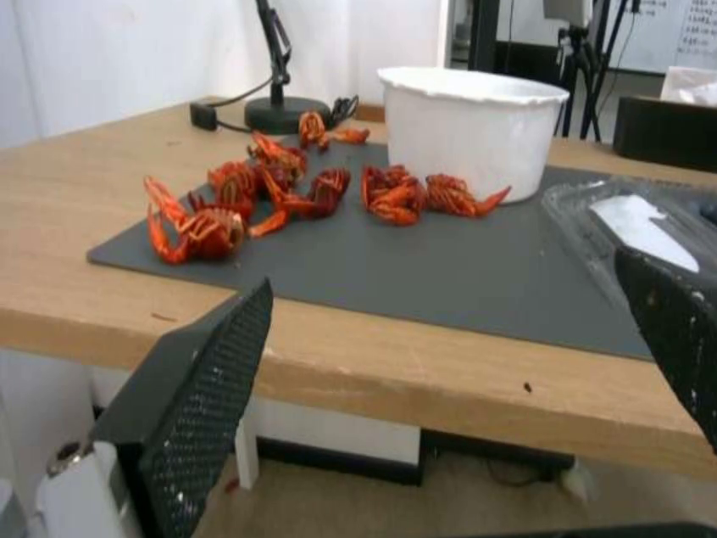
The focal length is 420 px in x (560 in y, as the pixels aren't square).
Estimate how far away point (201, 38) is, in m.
0.843
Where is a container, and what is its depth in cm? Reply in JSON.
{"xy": [481, 128], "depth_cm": 40.7}
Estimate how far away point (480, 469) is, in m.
1.221
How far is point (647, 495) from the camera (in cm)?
117.3
